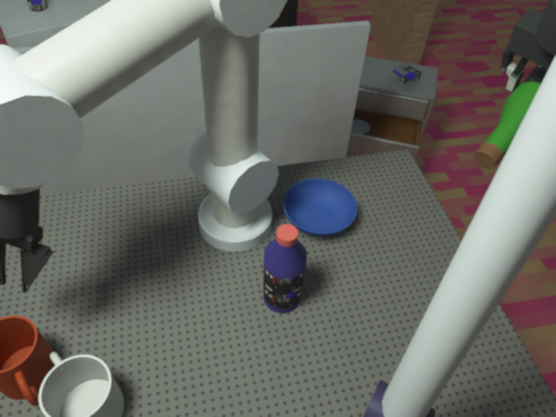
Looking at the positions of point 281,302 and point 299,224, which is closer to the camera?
point 281,302

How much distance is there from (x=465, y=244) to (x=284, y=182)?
2.054 feet

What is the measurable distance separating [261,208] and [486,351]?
43.6 cm

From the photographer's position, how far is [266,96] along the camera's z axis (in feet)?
4.20

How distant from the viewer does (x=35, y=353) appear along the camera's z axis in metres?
0.63

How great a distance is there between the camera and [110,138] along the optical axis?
4.175ft

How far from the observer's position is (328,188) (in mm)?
934

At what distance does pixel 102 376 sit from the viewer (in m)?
0.68

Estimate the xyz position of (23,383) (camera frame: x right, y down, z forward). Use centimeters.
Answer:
(-32.2, 22.2, 61.2)

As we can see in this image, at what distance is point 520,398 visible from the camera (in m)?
0.70

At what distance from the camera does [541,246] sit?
77.06 inches

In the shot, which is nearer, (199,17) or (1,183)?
(1,183)

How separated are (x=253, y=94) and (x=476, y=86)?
239.7 cm

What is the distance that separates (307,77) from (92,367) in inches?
34.98

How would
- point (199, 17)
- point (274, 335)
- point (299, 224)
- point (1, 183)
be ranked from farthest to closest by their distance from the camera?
point (299, 224) > point (274, 335) > point (199, 17) > point (1, 183)

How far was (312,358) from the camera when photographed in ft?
2.39

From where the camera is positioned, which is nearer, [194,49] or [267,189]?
[267,189]

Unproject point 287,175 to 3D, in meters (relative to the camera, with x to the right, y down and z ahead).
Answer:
(0.020, -0.067, 0.986)

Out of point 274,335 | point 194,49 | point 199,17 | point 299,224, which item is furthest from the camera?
point 194,49

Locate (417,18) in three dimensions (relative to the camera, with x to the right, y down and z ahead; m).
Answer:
(0.711, -0.968, 2.457)

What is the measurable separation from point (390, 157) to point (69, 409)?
0.75 metres

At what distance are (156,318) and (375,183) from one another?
1.639ft

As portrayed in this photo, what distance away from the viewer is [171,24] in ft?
1.66
